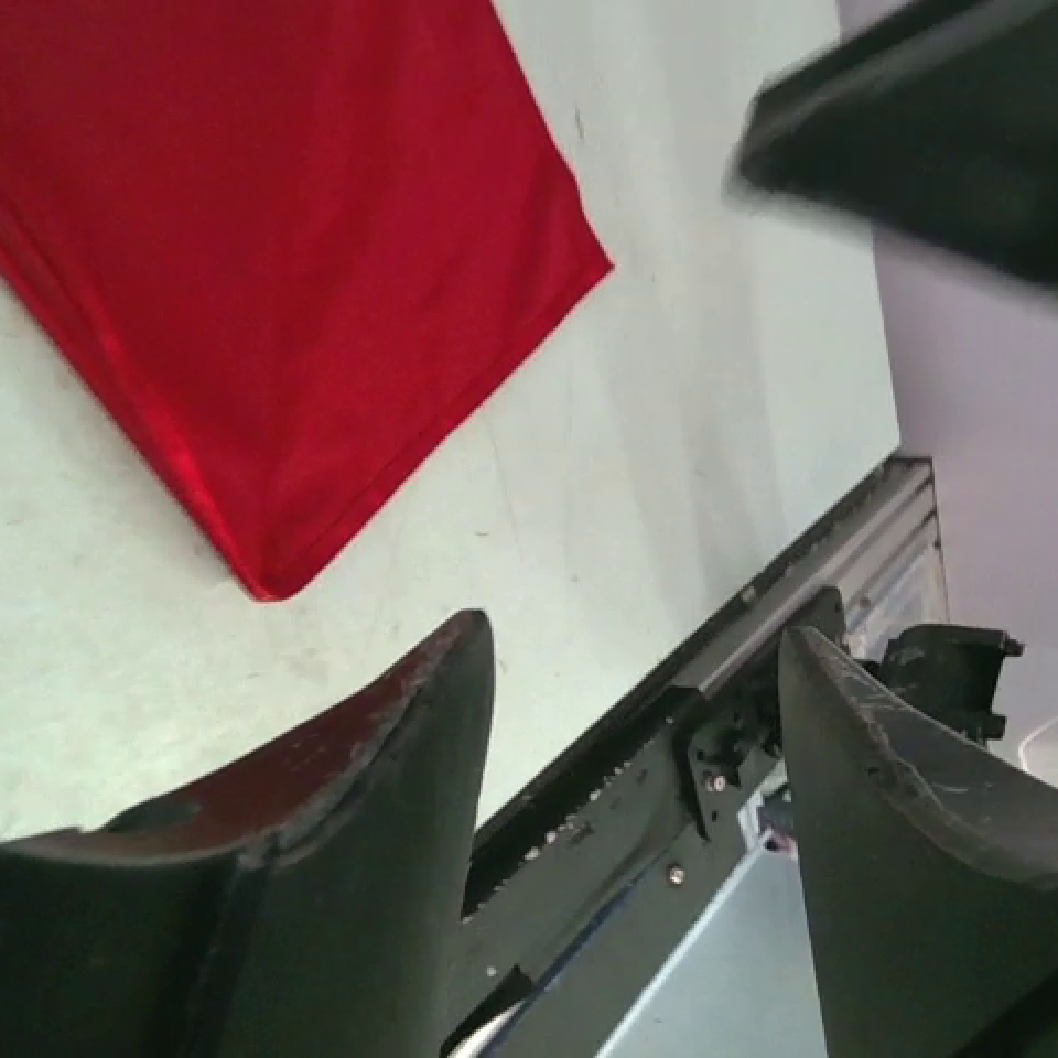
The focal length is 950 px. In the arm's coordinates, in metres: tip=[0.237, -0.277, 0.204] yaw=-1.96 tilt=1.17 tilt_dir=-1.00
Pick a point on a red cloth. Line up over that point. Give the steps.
Red cloth: at (254, 181)
Spot straight below the gripper: (71, 589)
Error right in the picture ~ 0.056 m
Error up in the picture ~ 0.130 m
Picture right, in the arm's axes = (cos(yaw), sin(yaw)) = (cos(-1.96), sin(-1.96)) = (-0.379, -0.925)
Picture up, in the arm's axes = (-sin(yaw), cos(yaw)) = (0.925, -0.379)
Move = error right * picture right + error up * picture up = 0.056 * (-0.379, -0.925) + 0.130 * (0.925, -0.379) = (0.099, -0.101) m
Goal = tip + move = (0.237, -0.277) + (0.099, -0.101) = (0.336, -0.378) m
Length of the move = sqrt(0.099**2 + (-0.101)**2) = 0.141 m
Lined up before moving (within 0.02 m)? 0.141 >= 0.02, so no
